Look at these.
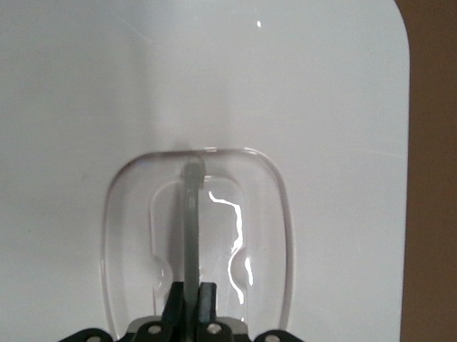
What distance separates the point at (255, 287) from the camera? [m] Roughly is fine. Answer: ~0.18 m
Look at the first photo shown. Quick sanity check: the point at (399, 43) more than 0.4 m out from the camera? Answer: No
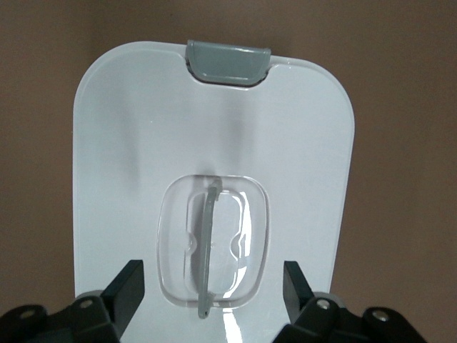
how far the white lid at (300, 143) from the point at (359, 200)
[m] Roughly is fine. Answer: ~0.24 m
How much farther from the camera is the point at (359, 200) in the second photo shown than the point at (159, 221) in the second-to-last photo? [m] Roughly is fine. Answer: 0.26 m
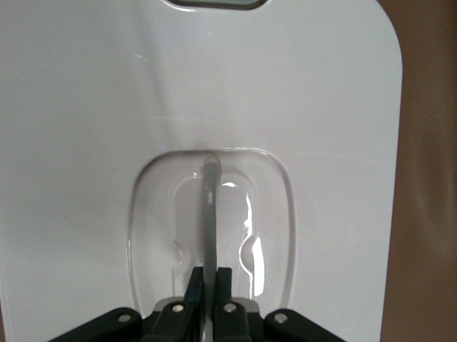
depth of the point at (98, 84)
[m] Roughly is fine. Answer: ~0.15 m
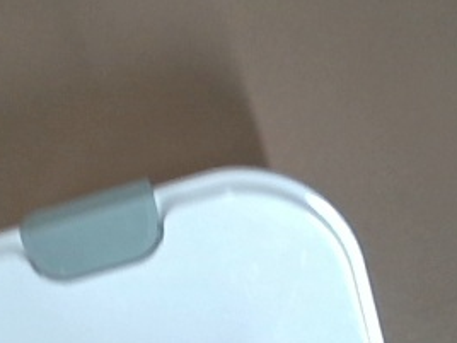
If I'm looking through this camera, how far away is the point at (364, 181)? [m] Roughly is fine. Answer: ~0.47 m
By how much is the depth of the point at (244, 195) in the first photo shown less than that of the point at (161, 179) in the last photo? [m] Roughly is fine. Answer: 0.28 m
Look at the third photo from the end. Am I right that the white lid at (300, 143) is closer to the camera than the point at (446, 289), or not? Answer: Yes
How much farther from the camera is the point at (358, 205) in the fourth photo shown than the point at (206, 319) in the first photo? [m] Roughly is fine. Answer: 0.35 m
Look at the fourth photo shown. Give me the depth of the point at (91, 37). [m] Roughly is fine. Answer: ~0.44 m
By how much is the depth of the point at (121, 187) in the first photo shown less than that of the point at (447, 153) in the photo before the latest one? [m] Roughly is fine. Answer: 0.33 m
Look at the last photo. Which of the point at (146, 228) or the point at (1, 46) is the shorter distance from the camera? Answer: The point at (146, 228)
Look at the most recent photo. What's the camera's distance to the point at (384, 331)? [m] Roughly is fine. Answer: ~0.49 m
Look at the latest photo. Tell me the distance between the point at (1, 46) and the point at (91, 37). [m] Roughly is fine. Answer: ~0.06 m
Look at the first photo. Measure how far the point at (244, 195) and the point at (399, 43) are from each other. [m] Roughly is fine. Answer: ~0.11 m
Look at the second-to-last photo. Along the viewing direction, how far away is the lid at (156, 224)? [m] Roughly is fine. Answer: ~0.17 m
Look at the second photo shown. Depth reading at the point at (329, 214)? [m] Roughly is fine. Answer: ~0.25 m
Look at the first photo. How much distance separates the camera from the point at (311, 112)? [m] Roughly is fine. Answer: ~0.18 m
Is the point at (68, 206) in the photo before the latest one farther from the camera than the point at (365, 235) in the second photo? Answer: No
